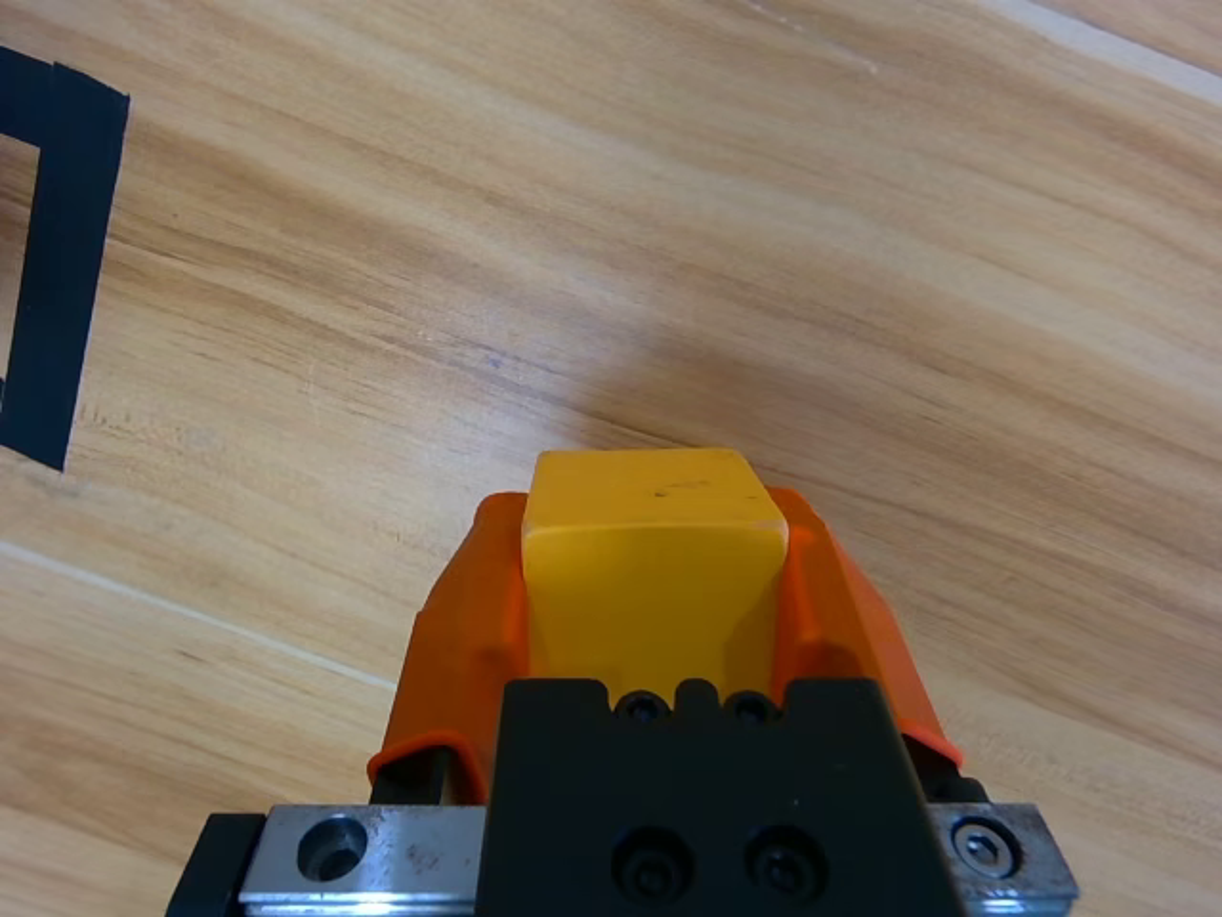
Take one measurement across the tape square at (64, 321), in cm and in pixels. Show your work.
True size ≈ 10.3 cm
Edges: (64, 67), (64, 469)
Size in pixels = 469 − 67 = 402 px
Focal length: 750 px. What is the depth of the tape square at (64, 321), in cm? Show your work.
Distance = focal length × true size ÷ size in pixels = 750 × 10.3 ÷ 402 = 19.2 cm
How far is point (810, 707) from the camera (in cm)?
8.0
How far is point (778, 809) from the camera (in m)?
0.07
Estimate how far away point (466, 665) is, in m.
0.10
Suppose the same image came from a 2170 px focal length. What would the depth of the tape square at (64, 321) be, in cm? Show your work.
Distance = focal length × true size ÷ size in pixels = 2170 × 10.3 ÷ 402 = 55.6 cm
